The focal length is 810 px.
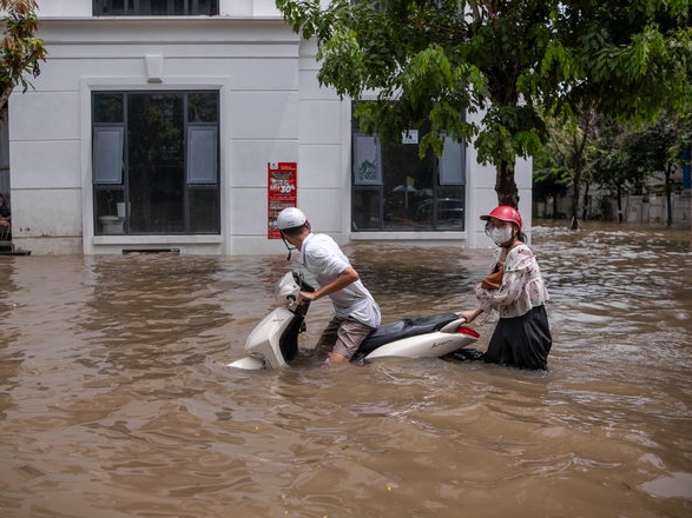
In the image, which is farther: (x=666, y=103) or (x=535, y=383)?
(x=666, y=103)

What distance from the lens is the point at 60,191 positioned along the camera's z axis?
16995 millimetres

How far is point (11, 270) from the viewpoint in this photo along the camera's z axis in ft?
45.9

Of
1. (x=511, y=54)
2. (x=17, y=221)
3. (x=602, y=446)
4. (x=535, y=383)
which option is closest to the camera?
(x=602, y=446)

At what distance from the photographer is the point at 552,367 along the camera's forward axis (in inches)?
260

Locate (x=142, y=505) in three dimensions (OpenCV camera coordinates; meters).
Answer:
(-0.94, 1.14, 3.73)

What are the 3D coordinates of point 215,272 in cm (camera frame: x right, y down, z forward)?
(-221, 23, 1369)

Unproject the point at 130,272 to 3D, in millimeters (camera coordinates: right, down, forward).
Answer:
(-3623, 228, 13619)

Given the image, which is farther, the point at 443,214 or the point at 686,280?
the point at 443,214

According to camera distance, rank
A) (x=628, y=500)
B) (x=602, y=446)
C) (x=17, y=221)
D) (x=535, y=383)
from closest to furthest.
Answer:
1. (x=628, y=500)
2. (x=602, y=446)
3. (x=535, y=383)
4. (x=17, y=221)

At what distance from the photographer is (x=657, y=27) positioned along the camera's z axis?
10.2 meters

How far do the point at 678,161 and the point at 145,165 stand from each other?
2489cm

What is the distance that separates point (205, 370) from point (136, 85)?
11864 millimetres

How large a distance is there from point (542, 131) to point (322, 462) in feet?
27.0

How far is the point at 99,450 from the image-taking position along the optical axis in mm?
4482

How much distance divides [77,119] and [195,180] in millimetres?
2752

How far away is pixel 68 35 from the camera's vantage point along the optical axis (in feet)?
55.3

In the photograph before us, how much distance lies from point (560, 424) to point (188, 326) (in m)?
4.69

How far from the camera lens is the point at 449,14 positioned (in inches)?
478

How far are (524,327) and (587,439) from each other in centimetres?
156

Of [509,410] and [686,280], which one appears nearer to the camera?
[509,410]

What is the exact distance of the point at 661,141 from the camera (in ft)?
113

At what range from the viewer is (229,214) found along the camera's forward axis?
17080 millimetres
